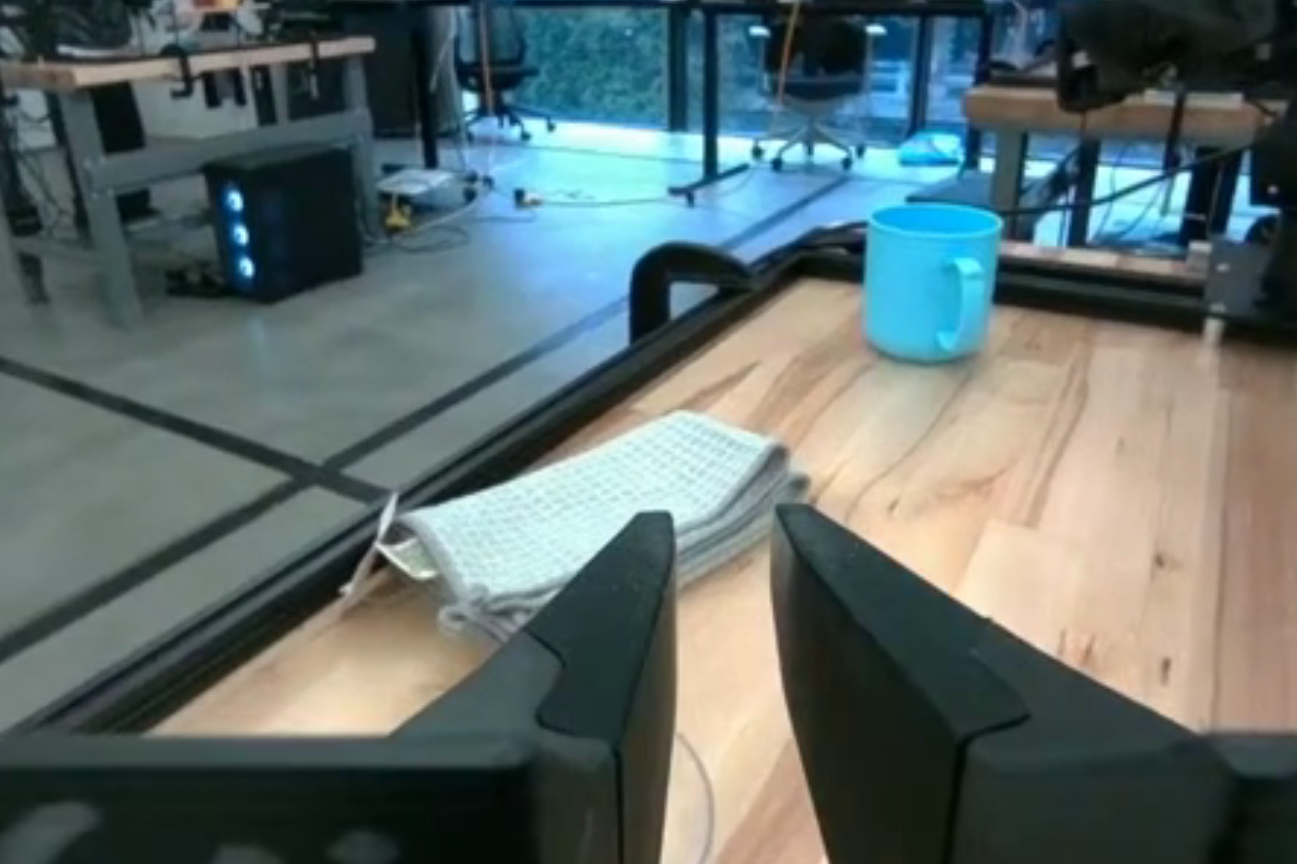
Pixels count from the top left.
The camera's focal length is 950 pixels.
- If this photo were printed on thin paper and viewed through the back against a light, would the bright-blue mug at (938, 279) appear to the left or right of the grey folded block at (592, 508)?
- left
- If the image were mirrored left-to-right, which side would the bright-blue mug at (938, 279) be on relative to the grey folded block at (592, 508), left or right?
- left
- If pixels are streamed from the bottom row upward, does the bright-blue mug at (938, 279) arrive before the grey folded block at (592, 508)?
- no
